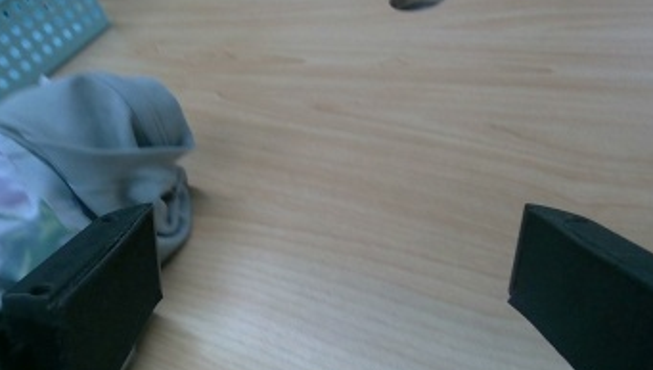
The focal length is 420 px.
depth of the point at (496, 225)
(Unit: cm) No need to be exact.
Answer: 21 cm.
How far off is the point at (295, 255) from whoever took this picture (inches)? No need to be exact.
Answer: 9 in.
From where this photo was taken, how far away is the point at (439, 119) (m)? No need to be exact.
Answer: 0.26 m.
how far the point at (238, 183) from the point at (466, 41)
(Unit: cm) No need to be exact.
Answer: 19 cm.
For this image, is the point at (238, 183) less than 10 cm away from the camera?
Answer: No.
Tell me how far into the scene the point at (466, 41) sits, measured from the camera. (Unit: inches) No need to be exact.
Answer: 12 in.
